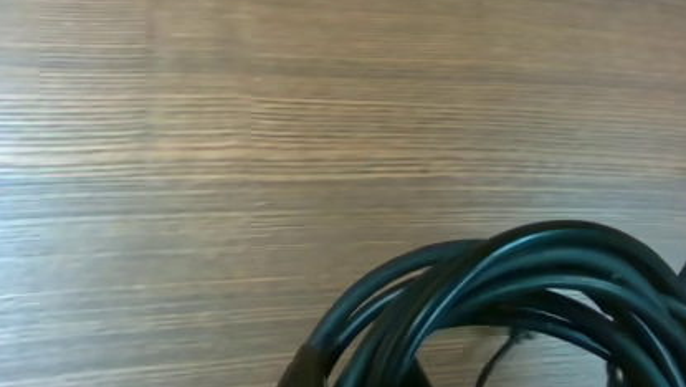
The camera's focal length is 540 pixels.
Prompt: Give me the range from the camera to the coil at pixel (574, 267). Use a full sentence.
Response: The distance from the camera to the coil at pixel (574, 267) is 108 millimetres.

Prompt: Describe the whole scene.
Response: A glossy black cable is looped into a bundle at the lower right, partly cut off by the edges of the photo. The rest of the view is a bare, brownish wood-grain surface with horizontal streaks. Light makes a pale, bluish glare on the left side.

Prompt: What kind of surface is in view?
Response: It is a brown surface with a horizontal wood-grain pattern.

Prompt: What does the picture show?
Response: A coiled bundle of black cable lies on a brown wood-grain surface.

